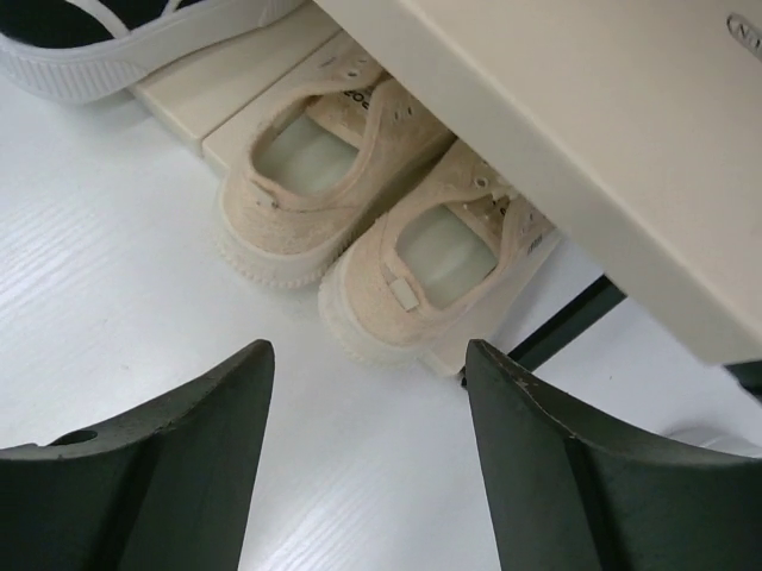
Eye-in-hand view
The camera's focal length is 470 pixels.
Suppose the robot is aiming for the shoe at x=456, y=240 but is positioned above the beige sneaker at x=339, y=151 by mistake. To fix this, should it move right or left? right
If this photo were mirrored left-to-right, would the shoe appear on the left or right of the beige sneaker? left
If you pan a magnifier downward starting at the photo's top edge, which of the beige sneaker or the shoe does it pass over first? the beige sneaker
